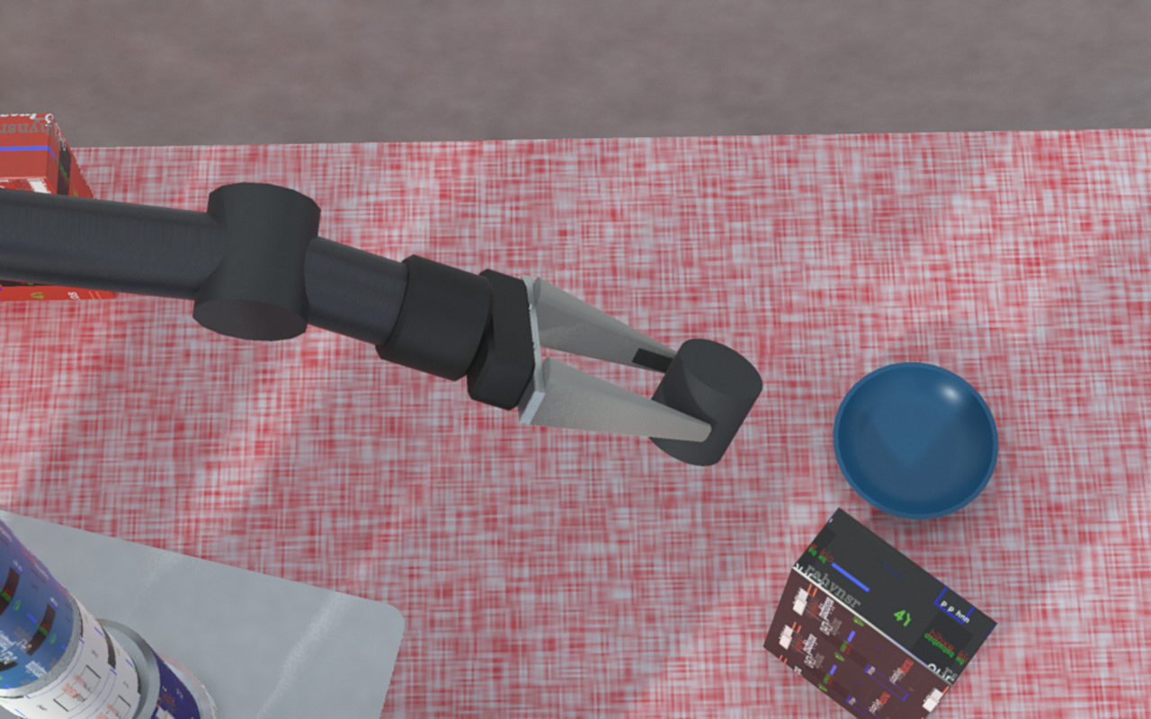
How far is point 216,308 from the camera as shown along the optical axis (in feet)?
3.276

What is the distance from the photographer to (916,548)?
1169 mm

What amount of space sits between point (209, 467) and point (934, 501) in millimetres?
408

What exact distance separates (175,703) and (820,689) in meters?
0.348

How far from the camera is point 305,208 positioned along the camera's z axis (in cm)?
101.4

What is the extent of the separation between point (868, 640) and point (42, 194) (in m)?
0.444

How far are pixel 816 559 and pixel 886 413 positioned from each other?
0.731 feet

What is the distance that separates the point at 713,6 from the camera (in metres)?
1.460

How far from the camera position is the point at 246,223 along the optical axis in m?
0.999

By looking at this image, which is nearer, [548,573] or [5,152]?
[5,152]

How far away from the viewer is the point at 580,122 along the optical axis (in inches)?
63.94

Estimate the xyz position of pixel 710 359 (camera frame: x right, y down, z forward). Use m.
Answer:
(0.070, 0.000, 1.083)

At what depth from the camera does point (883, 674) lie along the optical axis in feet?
3.378

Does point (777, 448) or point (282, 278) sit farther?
point (777, 448)

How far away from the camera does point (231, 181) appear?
4.096ft

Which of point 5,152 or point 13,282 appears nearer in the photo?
point 5,152

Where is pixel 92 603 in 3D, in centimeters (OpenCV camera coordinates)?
(-26.7, 13.5, 115.8)
